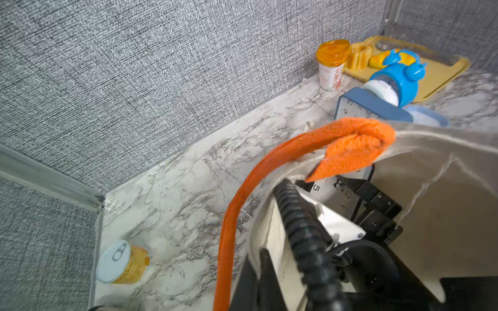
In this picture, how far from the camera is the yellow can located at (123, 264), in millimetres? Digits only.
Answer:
349
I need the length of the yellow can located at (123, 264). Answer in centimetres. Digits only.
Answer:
9.5
